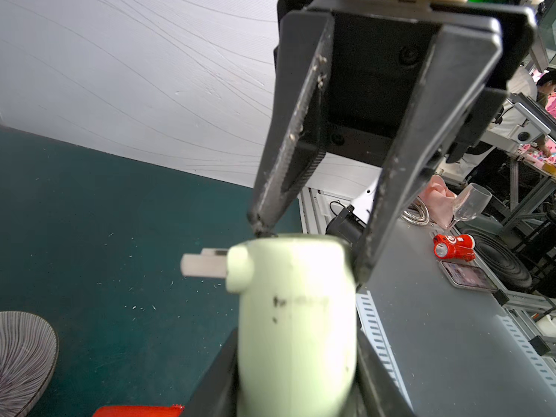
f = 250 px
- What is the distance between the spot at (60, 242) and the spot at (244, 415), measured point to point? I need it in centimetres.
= 46
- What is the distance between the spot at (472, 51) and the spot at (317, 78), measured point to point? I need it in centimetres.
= 5
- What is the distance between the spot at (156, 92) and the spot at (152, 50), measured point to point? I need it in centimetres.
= 8
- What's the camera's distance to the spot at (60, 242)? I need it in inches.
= 16
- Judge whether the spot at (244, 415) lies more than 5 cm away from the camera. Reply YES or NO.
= YES
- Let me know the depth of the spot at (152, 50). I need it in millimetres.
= 544
